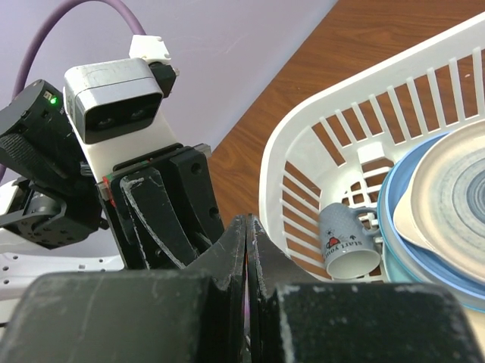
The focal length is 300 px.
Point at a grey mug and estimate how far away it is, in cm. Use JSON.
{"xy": [345, 242], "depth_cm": 36.2}
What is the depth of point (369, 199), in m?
0.44
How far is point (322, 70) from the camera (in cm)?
63.8
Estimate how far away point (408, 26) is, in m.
0.55
